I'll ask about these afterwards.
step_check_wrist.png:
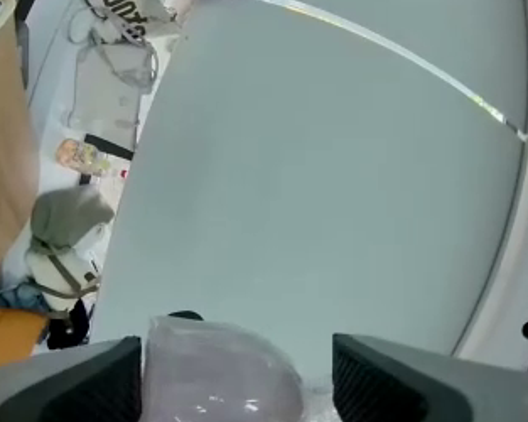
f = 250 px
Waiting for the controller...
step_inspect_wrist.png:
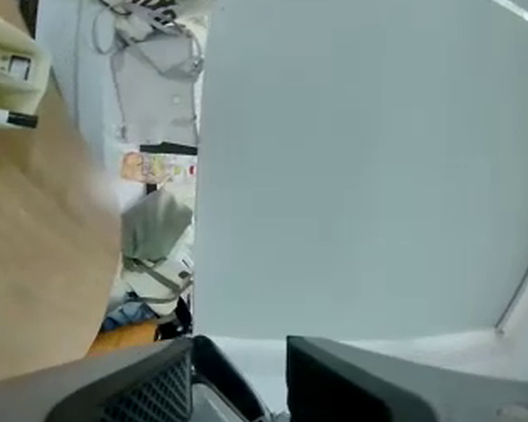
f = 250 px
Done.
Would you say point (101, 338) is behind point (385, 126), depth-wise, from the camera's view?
No.

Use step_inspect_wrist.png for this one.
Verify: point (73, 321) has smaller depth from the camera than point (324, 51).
Yes.

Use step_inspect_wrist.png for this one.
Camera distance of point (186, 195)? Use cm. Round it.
It's about 99 centimeters away.

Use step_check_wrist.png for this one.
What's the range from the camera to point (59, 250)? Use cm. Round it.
About 72 centimeters from the camera.

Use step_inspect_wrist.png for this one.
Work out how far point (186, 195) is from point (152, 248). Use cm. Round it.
Close to 26 centimeters.

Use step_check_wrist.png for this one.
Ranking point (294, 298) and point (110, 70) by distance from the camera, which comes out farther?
I'd go with point (294, 298).

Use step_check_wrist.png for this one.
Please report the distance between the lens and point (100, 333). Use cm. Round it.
Somewhere near 94 centimeters.

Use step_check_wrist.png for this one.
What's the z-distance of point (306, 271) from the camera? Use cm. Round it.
That's 105 centimeters.

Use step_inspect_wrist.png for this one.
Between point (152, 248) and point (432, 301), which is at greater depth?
Point (432, 301) is the farther one.

